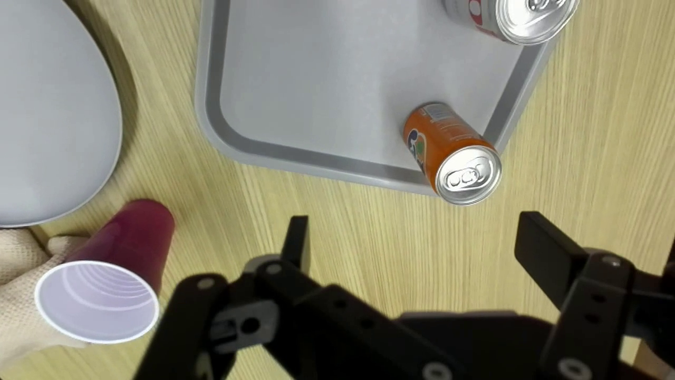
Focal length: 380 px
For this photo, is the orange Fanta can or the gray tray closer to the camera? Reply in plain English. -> The orange Fanta can is closest.
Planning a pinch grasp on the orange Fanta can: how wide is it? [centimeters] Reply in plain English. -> Close to 5.4 cm.
